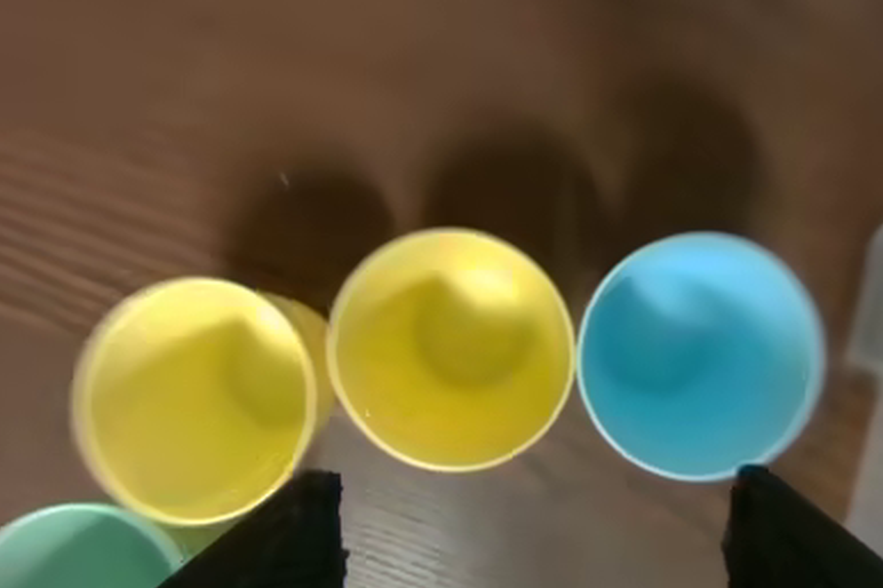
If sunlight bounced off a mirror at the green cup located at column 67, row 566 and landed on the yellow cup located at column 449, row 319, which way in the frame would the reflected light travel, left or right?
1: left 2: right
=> 2
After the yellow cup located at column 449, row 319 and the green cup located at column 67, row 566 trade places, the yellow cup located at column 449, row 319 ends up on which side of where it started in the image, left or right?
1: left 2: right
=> 1
